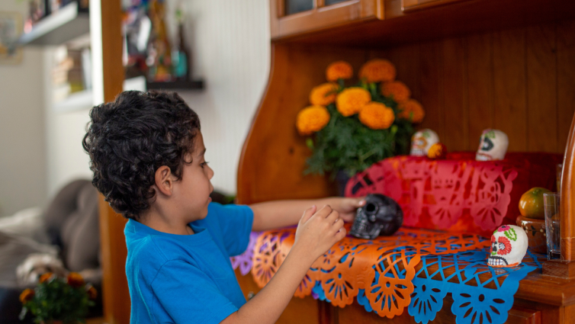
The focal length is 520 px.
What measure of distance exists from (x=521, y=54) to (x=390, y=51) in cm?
37

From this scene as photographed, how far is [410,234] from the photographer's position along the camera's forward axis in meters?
1.08

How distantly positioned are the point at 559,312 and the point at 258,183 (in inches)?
30.6

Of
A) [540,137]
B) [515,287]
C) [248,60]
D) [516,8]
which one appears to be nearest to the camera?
[515,287]

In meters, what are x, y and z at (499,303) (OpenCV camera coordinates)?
(0.30, 0.20, 0.74)

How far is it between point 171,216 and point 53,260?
153cm

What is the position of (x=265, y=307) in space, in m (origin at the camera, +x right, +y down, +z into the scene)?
(-0.04, 0.23, 0.82)

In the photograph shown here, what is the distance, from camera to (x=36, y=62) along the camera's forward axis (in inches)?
162

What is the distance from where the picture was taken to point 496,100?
1.24 m

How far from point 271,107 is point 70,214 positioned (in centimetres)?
193

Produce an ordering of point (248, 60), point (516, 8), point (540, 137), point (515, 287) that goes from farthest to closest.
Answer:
point (248, 60)
point (540, 137)
point (516, 8)
point (515, 287)

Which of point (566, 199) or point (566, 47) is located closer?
point (566, 199)

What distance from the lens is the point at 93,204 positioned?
2517 mm

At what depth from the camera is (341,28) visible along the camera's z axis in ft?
3.74

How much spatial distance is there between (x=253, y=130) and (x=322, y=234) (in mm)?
473

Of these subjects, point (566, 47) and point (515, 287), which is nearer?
point (515, 287)

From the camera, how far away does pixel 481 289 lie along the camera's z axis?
0.75 meters

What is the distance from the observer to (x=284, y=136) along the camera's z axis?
135cm

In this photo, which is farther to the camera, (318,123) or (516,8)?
(318,123)

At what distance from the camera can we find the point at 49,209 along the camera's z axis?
9.71 feet

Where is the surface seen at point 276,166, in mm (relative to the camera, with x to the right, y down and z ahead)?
(-29, 12, 1344)

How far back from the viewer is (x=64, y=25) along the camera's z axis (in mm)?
2646

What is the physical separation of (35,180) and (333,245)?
12.5 feet
